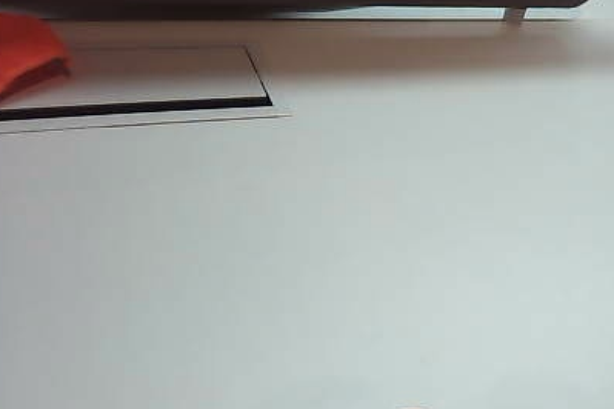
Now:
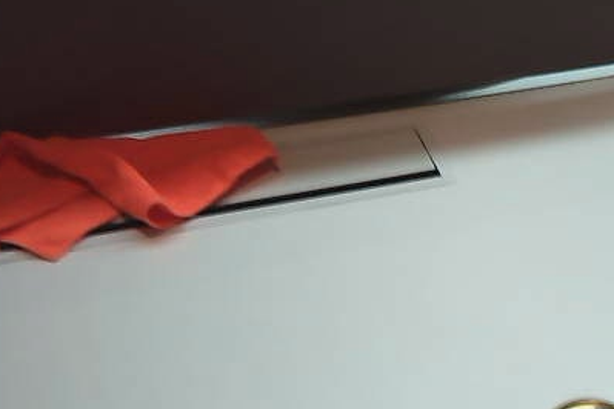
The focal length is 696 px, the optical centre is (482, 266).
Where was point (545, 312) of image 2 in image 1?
[381, 271]
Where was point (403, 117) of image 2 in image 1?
[232, 32]
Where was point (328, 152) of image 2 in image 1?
[136, 62]
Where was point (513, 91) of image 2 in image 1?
[360, 19]
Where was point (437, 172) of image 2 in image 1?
[269, 102]
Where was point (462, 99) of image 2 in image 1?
[302, 19]
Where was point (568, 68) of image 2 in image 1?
[422, 4]
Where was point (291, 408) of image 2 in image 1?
[71, 368]
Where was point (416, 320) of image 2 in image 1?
[233, 271]
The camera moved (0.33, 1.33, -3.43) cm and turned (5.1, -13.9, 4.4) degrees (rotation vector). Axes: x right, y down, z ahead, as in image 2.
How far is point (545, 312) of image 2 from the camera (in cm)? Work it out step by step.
Same point in image 1: (381, 271)
Lens distortion: small
Without the rotation = (381, 271) rotated by (-5.1, 13.9, -4.4) degrees = (554, 334)
Parallax in y = 334 - 312 = 22 px
Pixels from centre = 334 - 266 = 68 px
Depth = (focal length * move down - pixels from centre * move ahead) / parallax = (696 * 1.33 - 68 * (-3.43)) / 22 = (925.68 - (-233.24)) / 22 = 1158.92 / 22 = 52.7 cm
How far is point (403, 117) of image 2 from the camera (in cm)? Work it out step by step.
Same point in image 1: (232, 32)
Lens distortion: small
Without the rotation = (232, 32) rotated by (-5.1, 13.9, -4.4) degrees = (401, 122)
Parallax in y = 122 - 117 = 5 px, too small to triangulate
Estimated depth ~ 74.2 cm
